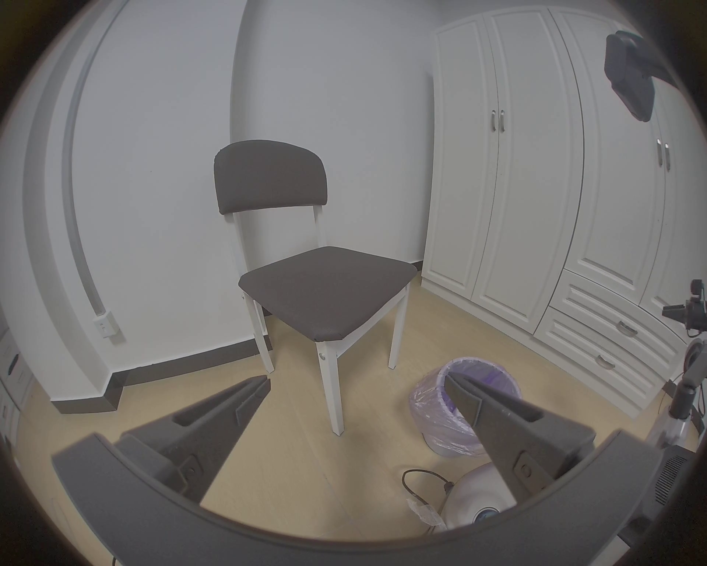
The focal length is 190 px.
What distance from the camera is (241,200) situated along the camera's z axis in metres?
0.427

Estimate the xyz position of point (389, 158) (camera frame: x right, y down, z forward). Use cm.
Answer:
(22.6, -77.8, 103.4)

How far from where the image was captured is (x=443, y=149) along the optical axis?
2.872ft

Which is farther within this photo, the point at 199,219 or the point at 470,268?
the point at 470,268

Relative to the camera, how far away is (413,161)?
3.693ft

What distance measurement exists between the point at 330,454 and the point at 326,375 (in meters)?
0.317

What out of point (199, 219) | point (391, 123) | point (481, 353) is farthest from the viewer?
point (391, 123)

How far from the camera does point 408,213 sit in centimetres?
128.3

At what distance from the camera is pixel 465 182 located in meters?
0.847

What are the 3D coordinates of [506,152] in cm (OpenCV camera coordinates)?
(70.4, -60.6, 60.9)

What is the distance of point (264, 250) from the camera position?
2.924ft

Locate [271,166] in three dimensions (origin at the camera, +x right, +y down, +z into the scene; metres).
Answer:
(-0.231, -0.340, 0.468)

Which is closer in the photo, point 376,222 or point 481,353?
point 481,353

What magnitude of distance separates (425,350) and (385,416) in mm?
367

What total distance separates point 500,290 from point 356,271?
0.828 m

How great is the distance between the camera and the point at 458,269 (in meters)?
1.037

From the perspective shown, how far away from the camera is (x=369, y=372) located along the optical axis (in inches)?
27.88

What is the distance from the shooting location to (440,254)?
112.7 cm

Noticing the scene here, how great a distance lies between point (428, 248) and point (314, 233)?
0.731 metres

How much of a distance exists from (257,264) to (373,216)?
734mm

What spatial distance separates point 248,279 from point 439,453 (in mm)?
695

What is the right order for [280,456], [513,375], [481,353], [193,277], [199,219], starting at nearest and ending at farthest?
[280,456] < [199,219] < [193,277] < [513,375] < [481,353]

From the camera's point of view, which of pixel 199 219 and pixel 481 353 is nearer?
pixel 199 219
